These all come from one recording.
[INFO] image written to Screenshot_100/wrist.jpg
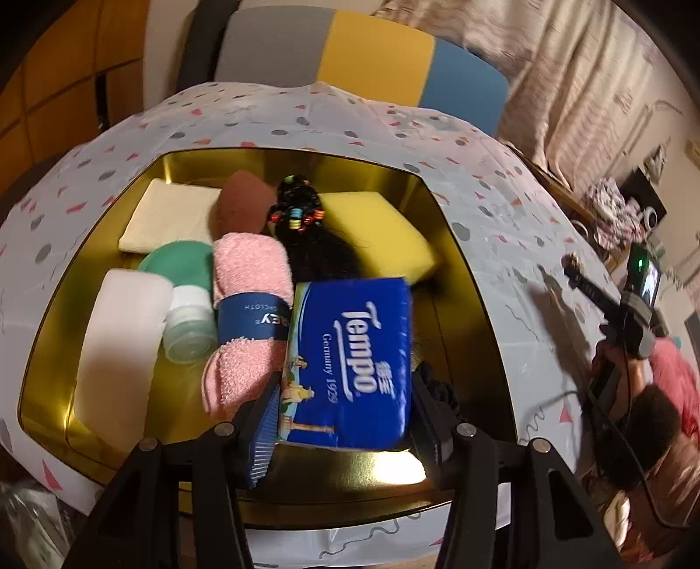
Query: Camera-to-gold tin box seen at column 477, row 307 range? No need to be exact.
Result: Roughly 163 mm.
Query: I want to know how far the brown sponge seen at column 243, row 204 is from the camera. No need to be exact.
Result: 176 mm, roughly.
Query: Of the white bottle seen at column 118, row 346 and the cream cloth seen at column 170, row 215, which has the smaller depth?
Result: The white bottle is closest.
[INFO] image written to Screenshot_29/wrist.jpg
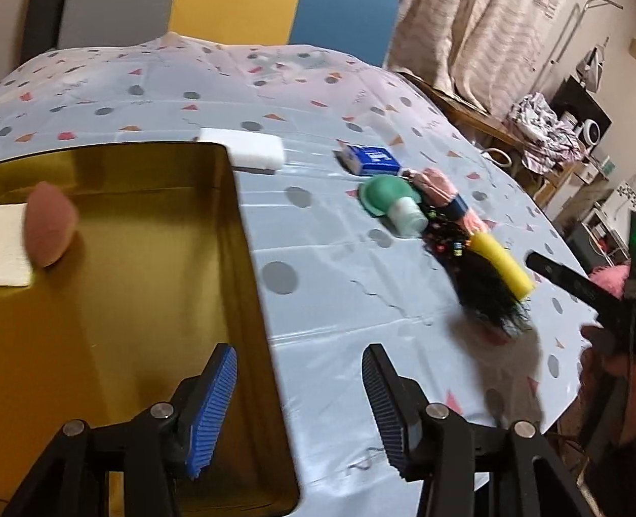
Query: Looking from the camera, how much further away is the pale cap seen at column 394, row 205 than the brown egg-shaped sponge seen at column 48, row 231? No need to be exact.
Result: Around 190 mm deeper.
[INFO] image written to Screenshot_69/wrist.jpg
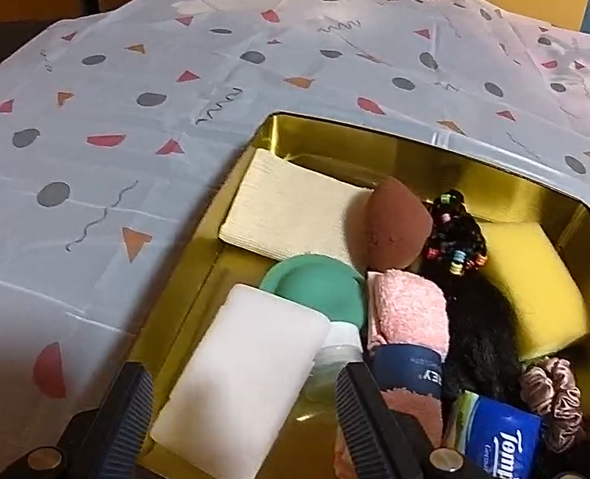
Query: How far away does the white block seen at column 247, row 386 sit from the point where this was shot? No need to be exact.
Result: The camera is 215 mm from the white block seen at column 247, row 386.
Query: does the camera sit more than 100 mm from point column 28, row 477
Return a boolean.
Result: False
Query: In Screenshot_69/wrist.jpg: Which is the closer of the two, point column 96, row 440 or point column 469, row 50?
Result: I'd say point column 96, row 440.
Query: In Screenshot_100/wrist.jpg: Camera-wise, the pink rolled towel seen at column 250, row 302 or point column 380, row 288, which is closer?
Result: Point column 380, row 288 is closer to the camera.
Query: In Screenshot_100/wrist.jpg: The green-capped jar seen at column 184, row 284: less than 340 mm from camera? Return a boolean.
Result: True
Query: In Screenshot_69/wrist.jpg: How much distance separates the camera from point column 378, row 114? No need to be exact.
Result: The depth is 438 mm.
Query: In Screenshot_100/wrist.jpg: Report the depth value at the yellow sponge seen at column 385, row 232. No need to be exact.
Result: 206 mm.
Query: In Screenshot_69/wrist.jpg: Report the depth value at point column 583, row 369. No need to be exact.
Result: About 262 mm from the camera.
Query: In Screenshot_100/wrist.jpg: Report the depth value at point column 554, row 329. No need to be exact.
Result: It's about 262 mm away.
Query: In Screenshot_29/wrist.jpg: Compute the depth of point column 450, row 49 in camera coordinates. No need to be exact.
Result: About 1017 mm from the camera.
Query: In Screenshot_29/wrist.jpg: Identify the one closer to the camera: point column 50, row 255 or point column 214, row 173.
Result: Going with point column 50, row 255.
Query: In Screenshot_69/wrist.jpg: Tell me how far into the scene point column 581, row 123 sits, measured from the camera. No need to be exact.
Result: Roughly 594 mm from the viewpoint.
